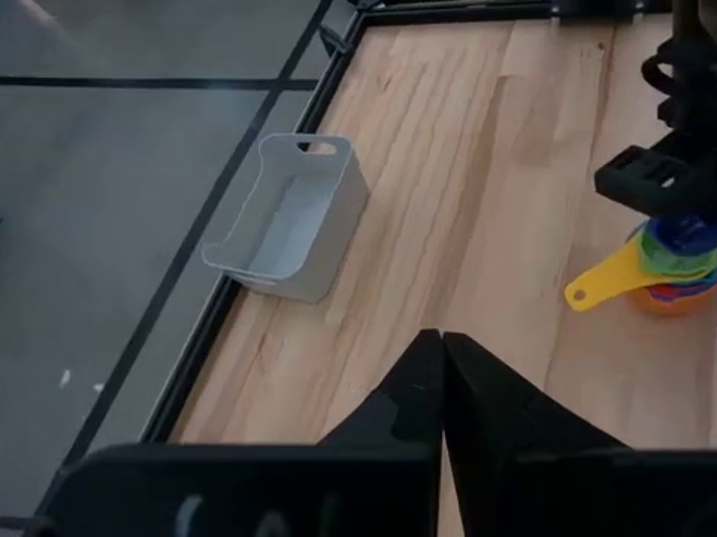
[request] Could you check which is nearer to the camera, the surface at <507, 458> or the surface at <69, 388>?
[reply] surface at <507, 458>
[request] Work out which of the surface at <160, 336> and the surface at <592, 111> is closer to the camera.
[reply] surface at <592, 111>
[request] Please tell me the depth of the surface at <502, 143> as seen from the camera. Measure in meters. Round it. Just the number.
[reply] 0.6
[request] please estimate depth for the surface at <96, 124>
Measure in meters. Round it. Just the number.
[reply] 2.7
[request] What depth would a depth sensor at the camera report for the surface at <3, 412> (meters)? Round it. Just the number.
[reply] 1.9
